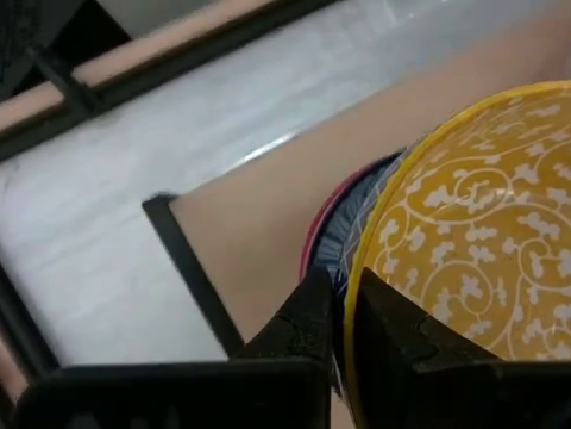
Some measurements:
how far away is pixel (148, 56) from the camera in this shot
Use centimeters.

Approximately 35.4 cm

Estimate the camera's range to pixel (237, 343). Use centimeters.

Approximately 19.9 cm

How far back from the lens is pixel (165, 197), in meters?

Approximately 0.197 m

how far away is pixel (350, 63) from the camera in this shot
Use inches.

Approximately 14.6 in

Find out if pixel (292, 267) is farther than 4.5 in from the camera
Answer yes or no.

Yes

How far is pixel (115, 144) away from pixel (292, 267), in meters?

Approximately 0.236 m

